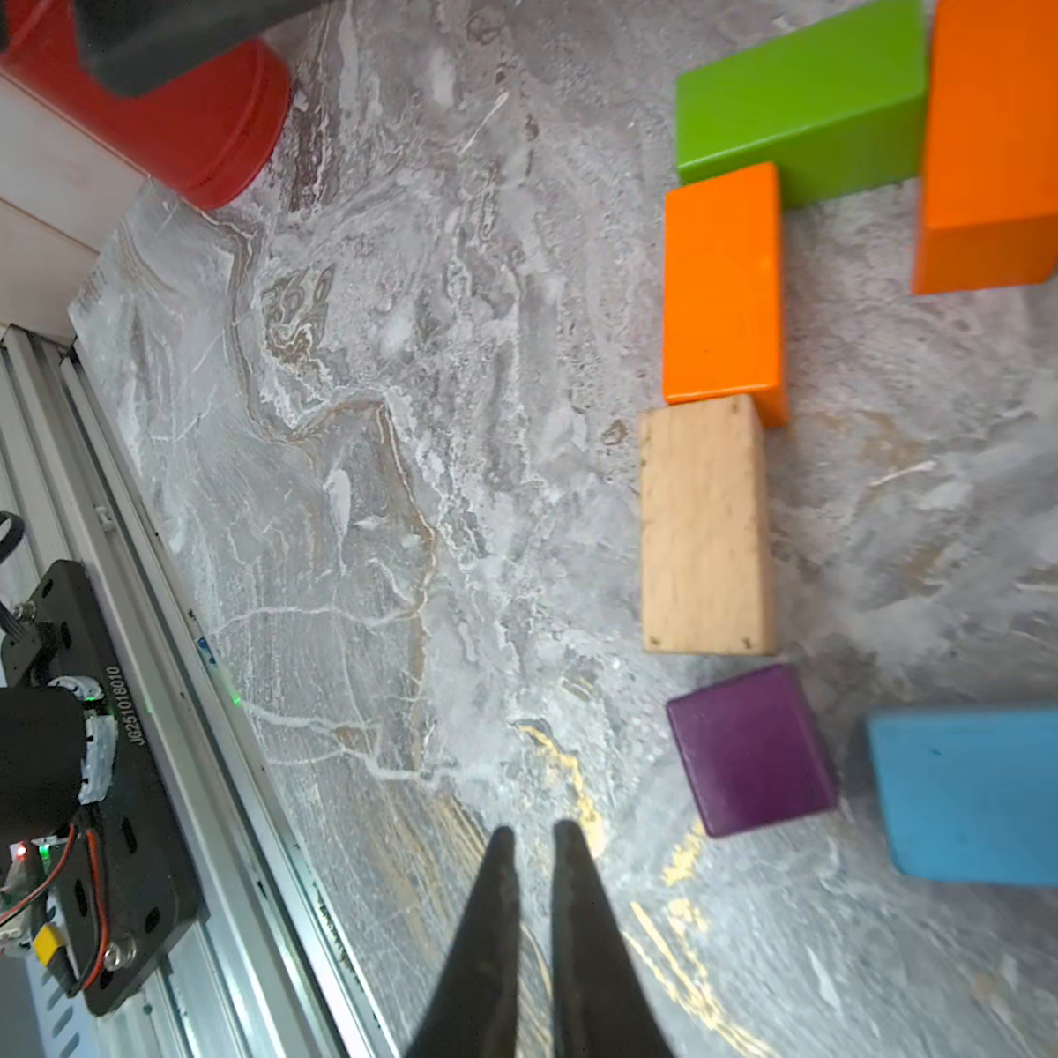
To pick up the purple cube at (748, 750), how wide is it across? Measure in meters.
0.030 meters
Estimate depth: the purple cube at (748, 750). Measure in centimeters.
12.9 centimeters
